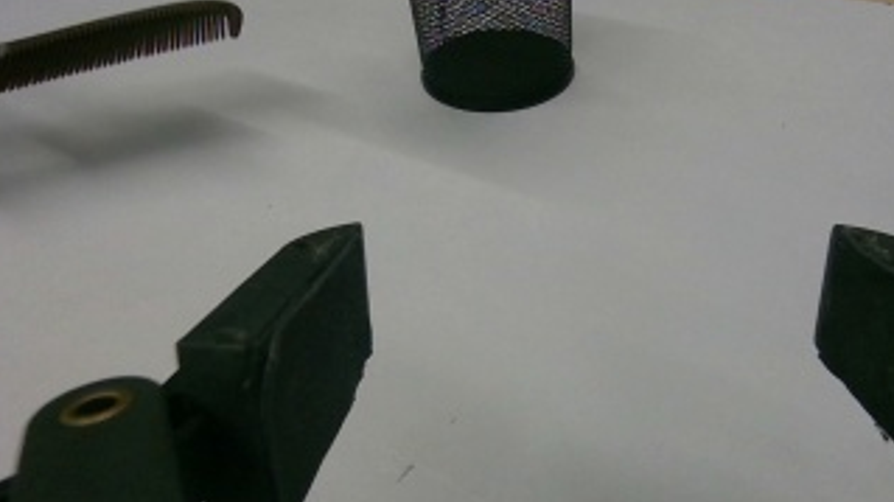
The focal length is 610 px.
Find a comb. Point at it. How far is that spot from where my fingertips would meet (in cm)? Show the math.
Where the fingertips would meet: pixel (587, 256), depth ≈ 11.2 cm
Comb: pixel (102, 46), depth ≈ 26.1 cm
Ahead = object depth - fingertip depth = 26.1 - 11.2 = 14.9 cm
Right of the fingertips ≈ -19.7 cm
Down from the fingertips ≈ -8.2 cm
Straight-line distance = √(ahead² + right² + down²) = √(14.9² + (-19.7)² + (-8.2)²) = 26.0 cm
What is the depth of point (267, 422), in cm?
6.3
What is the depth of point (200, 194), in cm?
26.2
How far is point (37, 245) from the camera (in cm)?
24.2
